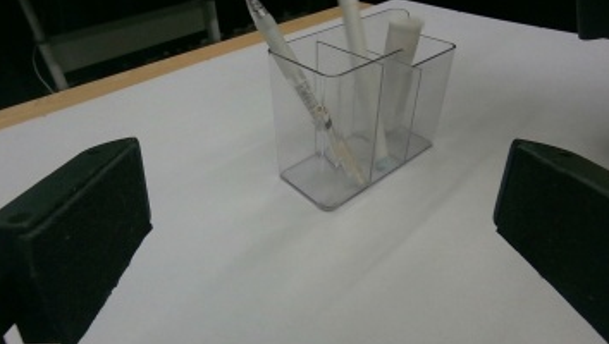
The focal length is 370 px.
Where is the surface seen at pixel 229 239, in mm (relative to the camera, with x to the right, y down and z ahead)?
(-49, 44, 242)

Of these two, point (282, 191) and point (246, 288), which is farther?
point (282, 191)

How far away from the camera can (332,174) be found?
0.245 metres

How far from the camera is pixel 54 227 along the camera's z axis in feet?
0.195

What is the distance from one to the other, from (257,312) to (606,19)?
0.950 feet

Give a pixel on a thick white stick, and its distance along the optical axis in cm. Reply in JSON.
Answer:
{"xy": [401, 54], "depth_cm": 22.7}

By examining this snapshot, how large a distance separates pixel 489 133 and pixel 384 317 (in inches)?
8.40

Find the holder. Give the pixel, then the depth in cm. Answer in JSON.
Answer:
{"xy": [369, 128], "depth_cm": 24.1}

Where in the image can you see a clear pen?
(300, 85)

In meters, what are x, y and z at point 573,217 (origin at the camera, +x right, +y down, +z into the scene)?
(0.052, 0.009, 0.073)

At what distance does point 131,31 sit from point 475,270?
181.5 cm

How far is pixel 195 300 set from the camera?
20.8cm

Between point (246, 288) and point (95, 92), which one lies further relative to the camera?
point (95, 92)

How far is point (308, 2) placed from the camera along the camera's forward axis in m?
1.597

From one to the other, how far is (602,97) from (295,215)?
345mm

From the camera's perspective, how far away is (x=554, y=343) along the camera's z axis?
18.6 centimetres

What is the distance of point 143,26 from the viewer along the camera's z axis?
5.481 ft

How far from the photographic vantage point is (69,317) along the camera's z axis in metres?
0.063

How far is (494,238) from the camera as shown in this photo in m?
0.239

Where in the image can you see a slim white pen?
(351, 23)

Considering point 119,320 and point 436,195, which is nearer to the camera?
point 119,320
